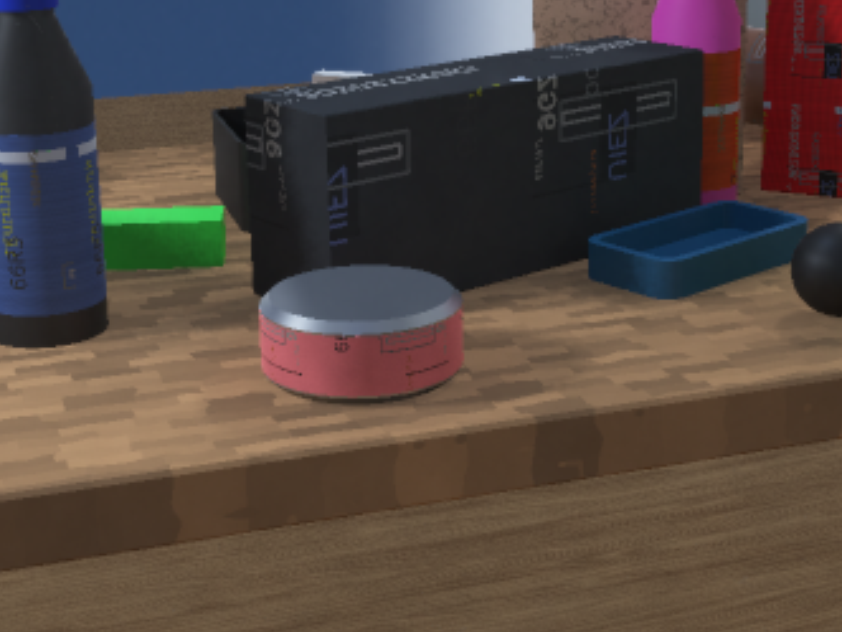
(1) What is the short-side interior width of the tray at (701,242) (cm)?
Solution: 5 cm
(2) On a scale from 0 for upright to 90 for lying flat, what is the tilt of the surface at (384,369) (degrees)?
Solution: 0 deg
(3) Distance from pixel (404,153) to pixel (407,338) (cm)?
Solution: 13 cm
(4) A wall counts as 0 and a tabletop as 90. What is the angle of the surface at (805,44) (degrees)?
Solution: 0 deg
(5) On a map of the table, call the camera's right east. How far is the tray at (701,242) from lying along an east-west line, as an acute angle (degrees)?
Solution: 41 deg
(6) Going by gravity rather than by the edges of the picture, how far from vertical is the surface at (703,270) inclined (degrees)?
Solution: 1 deg
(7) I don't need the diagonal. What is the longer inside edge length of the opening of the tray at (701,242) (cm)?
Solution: 10 cm
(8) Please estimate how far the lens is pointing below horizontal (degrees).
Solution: 19 deg
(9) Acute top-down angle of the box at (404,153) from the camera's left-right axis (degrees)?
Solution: 39 deg
